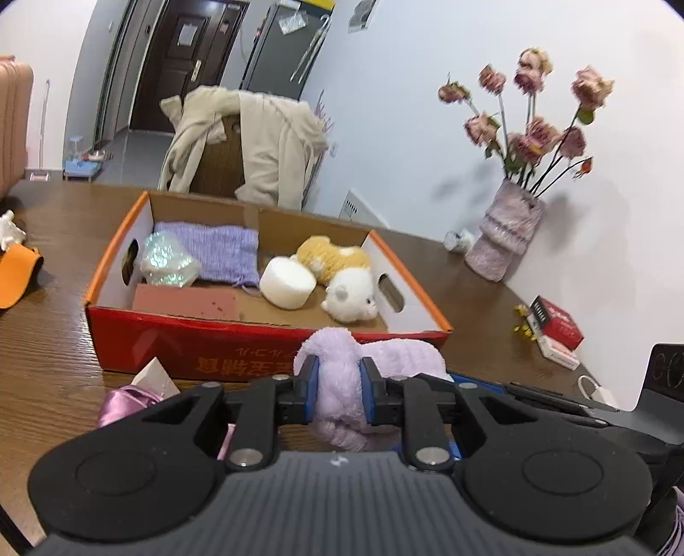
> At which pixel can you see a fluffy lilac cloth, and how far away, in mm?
(342, 385), 138 mm
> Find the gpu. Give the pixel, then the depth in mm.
I can't find the gpu in this picture.
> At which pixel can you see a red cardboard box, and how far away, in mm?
(193, 342), 211 mm
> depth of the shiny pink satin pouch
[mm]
141 mm
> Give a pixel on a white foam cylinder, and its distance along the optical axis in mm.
(287, 285), 347 mm
